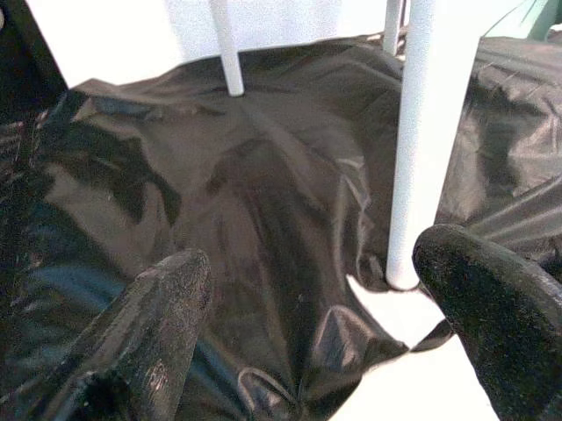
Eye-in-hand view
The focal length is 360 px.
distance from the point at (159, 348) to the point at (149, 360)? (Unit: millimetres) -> 4 millimetres
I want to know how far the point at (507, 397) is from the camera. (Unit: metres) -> 0.068 metres
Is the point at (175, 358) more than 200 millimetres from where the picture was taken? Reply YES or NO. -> NO
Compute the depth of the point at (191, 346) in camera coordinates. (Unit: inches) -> 3.4 inches
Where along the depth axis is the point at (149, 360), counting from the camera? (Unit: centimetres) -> 6.4 centimetres
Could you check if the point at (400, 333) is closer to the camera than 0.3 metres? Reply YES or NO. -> YES
